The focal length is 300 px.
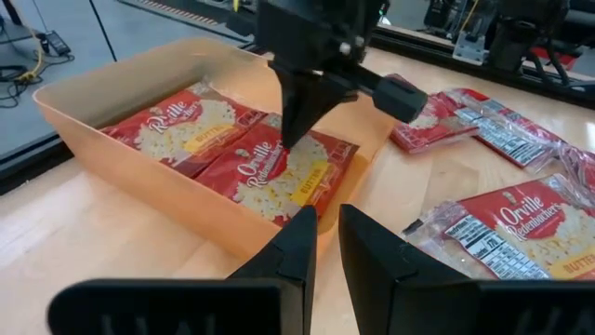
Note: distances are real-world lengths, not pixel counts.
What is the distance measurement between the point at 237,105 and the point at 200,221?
167 mm

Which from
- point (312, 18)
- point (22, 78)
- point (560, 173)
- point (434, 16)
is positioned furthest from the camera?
point (434, 16)

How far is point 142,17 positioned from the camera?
2.95 metres

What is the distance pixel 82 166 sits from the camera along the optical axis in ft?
0.87

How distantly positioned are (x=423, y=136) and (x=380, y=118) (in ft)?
0.22

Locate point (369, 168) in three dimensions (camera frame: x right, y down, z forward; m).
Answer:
(0.068, -0.002, 0.295)

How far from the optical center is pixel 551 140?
1.185 ft

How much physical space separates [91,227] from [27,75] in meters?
2.45

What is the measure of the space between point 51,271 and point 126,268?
0.148ft

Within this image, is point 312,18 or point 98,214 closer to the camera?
point 312,18

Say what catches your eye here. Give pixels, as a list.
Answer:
- basket (111, 130)

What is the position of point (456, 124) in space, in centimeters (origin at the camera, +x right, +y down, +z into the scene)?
(18.9, -5.6, 36.1)

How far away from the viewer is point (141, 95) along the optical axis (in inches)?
12.14

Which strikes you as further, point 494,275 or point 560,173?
point 560,173

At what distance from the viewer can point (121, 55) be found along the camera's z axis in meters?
2.30

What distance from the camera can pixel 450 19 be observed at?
11.071ft

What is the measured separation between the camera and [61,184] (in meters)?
0.25

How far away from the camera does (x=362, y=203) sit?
27.1 cm
